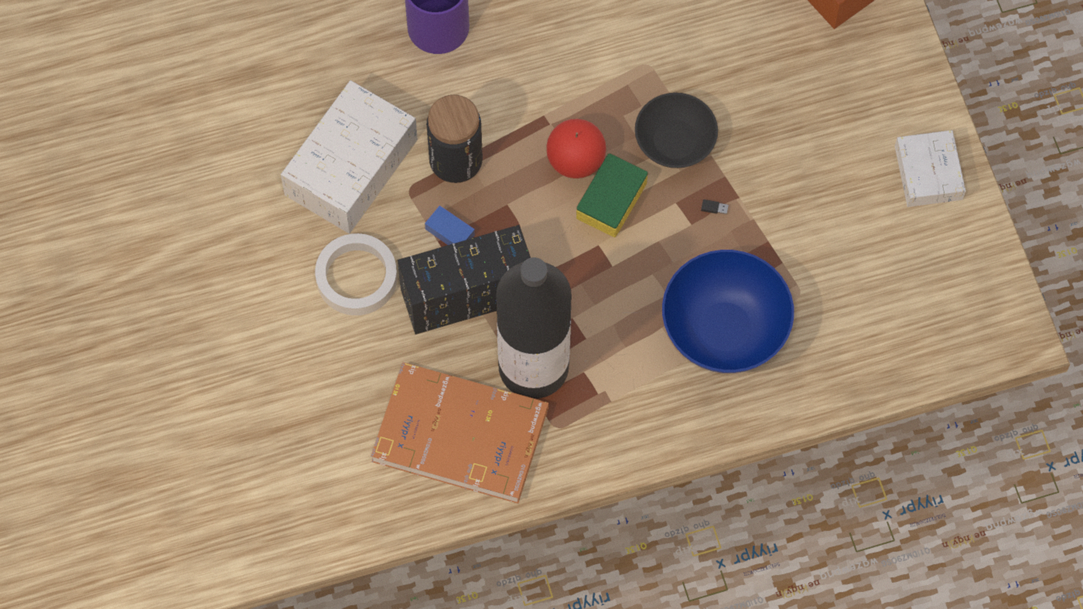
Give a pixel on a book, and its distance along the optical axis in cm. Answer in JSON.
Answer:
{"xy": [459, 432], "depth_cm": 346.8}

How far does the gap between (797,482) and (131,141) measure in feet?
4.17

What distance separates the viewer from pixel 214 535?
11.289ft

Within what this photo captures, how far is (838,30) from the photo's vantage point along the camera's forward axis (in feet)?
12.15

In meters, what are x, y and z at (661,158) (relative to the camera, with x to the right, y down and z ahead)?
(0.153, -0.187, 3.623)

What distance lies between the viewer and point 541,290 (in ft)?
10.68

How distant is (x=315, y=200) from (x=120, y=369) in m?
0.32

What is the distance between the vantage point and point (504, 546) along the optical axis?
4325mm

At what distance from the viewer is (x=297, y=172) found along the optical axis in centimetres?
355.1

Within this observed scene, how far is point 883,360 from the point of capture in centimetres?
353.0

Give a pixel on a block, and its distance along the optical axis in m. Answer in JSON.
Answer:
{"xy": [448, 227], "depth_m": 3.574}

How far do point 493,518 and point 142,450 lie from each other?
17.32 inches

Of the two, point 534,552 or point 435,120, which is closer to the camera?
point 435,120

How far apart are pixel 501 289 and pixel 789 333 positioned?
0.40 metres

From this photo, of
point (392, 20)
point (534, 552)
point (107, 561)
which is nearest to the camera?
point (107, 561)

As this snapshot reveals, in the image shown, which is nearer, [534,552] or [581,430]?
[581,430]

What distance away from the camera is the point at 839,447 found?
4387 mm

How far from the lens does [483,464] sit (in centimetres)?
345.3

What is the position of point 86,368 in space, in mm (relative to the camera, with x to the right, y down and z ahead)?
(-566, 79, 3522)
